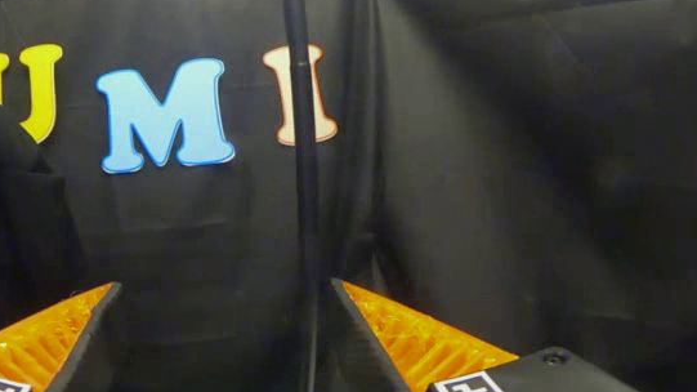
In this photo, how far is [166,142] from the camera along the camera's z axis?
949 mm

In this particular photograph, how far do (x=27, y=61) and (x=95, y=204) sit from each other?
491mm

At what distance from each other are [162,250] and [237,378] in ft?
1.69

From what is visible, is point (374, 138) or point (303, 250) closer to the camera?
point (303, 250)

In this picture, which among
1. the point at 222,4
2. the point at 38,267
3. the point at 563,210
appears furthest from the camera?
the point at 222,4

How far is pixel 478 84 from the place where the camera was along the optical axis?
0.85 meters

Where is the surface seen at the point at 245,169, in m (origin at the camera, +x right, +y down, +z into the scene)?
(-0.260, -0.074, 1.022)

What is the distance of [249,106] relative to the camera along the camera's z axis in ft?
3.33

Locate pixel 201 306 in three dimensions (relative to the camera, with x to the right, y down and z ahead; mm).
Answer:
(-360, 342, 1008)

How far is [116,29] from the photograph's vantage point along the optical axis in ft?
2.88

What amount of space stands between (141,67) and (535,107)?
36.95 inches

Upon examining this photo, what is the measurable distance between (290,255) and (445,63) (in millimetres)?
670

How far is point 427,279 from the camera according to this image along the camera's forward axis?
38.07 inches

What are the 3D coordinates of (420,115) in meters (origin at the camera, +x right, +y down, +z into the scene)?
(0.179, -0.210, 0.973)

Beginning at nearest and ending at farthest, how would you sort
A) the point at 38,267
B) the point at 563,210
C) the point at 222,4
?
1. the point at 38,267
2. the point at 563,210
3. the point at 222,4

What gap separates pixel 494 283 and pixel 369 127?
54.8cm

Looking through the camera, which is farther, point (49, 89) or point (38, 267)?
point (49, 89)

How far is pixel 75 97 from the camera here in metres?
0.85

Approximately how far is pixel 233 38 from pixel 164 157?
0.41 metres

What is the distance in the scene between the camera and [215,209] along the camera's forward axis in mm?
1002

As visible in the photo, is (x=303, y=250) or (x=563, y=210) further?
(x=563, y=210)

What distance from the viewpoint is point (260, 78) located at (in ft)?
3.36

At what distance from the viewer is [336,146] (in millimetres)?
1091
